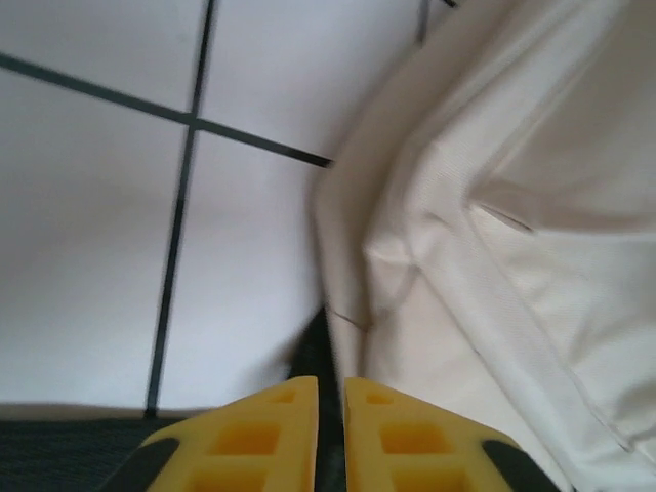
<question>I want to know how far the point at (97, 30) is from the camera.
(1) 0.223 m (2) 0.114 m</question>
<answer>2</answer>
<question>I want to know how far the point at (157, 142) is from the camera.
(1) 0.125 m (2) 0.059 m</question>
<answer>1</answer>
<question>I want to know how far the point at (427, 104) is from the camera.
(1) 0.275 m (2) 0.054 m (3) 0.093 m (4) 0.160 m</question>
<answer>4</answer>
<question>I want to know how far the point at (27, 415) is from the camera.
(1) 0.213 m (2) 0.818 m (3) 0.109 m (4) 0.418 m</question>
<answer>3</answer>
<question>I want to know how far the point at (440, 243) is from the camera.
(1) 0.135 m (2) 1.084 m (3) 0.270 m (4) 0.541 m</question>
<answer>1</answer>
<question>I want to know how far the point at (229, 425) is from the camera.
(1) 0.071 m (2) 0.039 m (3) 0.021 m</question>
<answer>1</answer>
